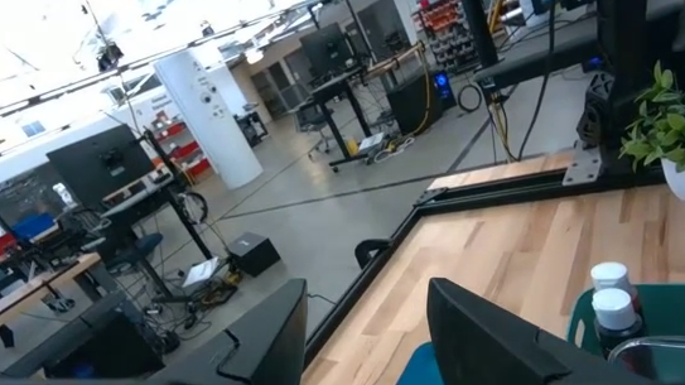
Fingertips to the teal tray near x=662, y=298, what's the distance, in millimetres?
387mm in a straight line.

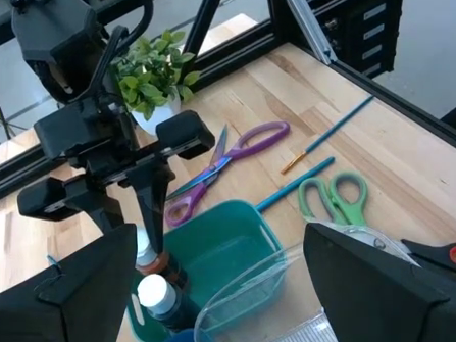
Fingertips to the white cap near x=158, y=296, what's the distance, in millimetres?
174mm in a straight line.

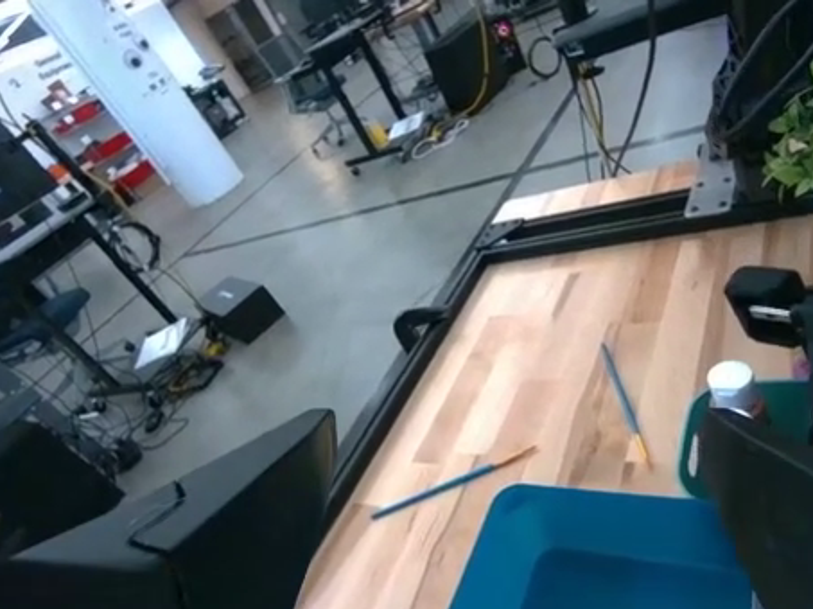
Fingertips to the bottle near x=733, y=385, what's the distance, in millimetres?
290mm in a straight line.

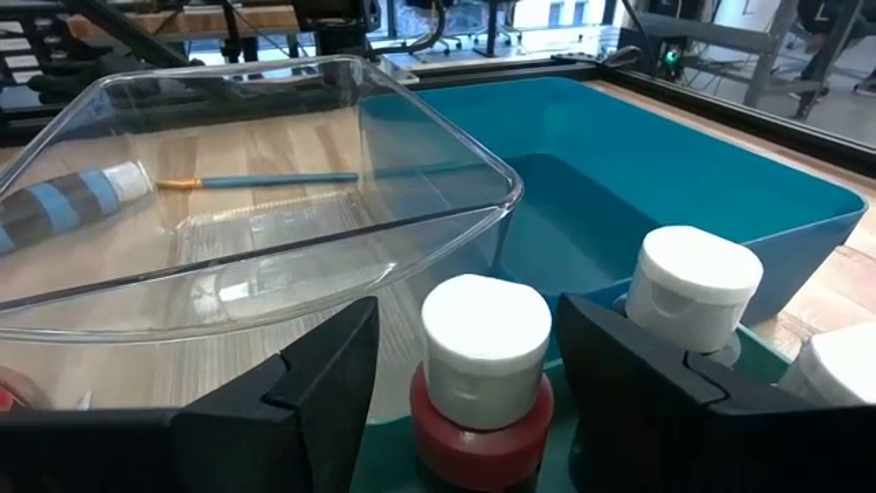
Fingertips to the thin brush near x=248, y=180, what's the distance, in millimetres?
312mm in a straight line.

